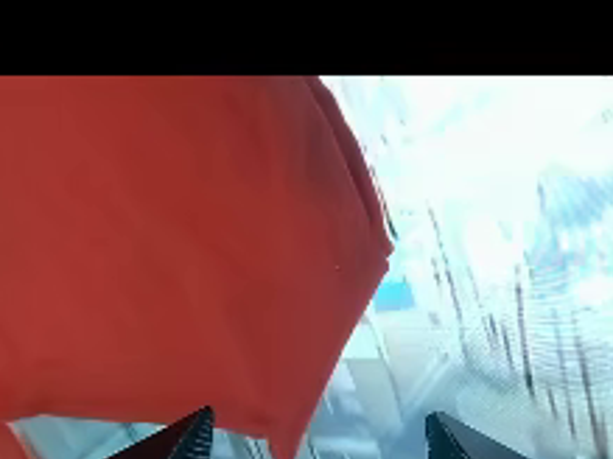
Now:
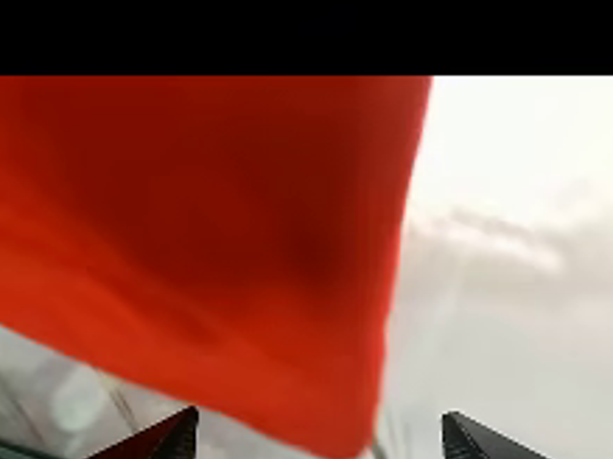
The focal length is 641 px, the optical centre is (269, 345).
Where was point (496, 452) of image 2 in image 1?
on the gripper
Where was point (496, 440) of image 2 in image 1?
on the gripper
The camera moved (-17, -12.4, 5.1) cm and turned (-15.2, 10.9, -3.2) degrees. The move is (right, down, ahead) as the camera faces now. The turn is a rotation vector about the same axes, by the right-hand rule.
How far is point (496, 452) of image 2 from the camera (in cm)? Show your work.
Match in image 1: it moves with the camera, so can't triangulate
Depth by eye ≈ 14.6 cm
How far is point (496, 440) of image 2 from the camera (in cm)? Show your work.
Match in image 1: it moves with the camera, so can't triangulate
Depth by eye ≈ 15.2 cm
